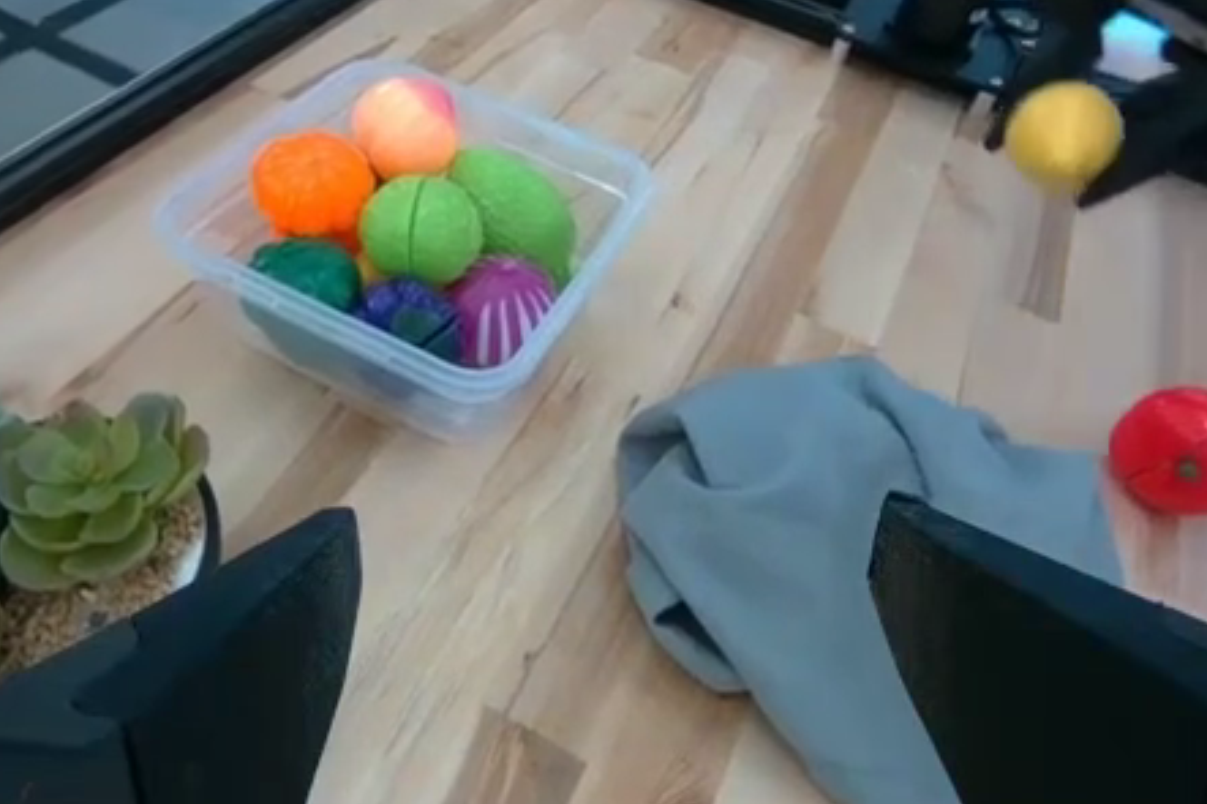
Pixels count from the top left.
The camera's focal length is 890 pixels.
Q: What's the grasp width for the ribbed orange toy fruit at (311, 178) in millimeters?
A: Looks like 51 millimeters.
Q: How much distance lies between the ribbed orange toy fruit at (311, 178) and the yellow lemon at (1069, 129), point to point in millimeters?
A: My estimate is 313 millimeters.
